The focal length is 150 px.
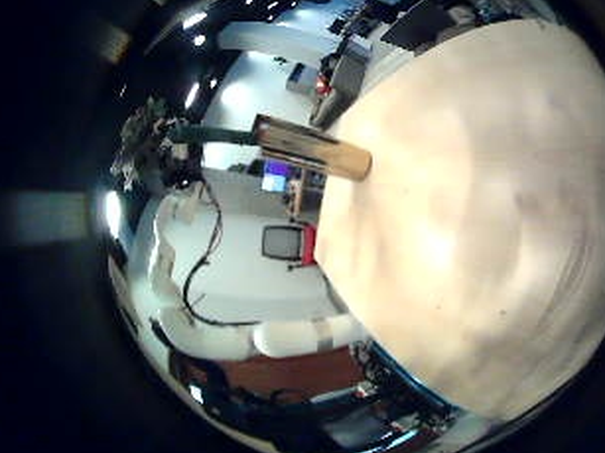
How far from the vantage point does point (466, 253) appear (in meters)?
0.112

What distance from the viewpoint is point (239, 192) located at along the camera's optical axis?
239.4 cm

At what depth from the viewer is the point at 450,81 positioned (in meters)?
0.089

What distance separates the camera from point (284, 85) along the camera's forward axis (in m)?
3.192

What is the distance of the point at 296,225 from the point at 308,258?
0.477 meters

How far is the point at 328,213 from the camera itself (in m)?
0.641

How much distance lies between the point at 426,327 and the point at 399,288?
0.299 feet

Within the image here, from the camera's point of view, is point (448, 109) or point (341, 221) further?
point (341, 221)

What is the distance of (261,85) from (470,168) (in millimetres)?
5002

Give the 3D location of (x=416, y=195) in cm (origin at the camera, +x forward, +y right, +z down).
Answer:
(20.0, 19.5, -5.0)

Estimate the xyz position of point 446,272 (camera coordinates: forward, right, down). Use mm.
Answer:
(141, 193, 79)

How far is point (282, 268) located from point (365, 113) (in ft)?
7.078

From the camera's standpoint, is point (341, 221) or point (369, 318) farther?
point (341, 221)

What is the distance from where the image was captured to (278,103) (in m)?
3.343

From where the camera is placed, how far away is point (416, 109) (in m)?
0.184

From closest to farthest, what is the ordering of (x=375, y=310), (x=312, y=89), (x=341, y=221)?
(x=375, y=310) < (x=341, y=221) < (x=312, y=89)

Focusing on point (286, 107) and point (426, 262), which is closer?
point (426, 262)

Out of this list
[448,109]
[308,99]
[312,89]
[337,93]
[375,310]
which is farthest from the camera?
[308,99]

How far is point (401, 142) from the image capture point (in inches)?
9.30

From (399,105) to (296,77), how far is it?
4.295 m

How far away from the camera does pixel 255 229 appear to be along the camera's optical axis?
2.499 metres

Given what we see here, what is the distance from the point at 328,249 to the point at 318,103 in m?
3.985

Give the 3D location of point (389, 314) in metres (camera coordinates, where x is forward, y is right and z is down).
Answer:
(0.252, 0.159, 0.193)
